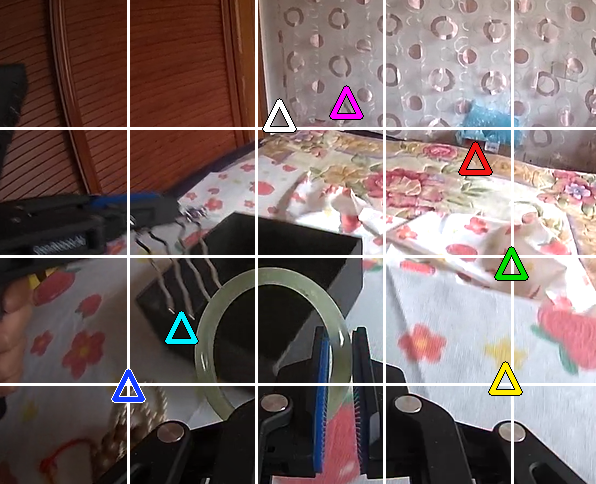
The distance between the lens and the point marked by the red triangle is 44.3 in.
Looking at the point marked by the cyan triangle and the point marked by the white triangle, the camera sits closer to the point marked by the cyan triangle.
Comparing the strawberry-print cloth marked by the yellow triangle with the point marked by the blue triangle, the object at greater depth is the point marked by the blue triangle.
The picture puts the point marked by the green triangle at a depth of 24.5 in.
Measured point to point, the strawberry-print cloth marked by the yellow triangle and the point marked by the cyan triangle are 8.8 in apart.
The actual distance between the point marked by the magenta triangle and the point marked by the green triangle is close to 67.3 in.
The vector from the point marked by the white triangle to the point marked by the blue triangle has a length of 91.7 in.
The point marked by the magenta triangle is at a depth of 79.9 in.
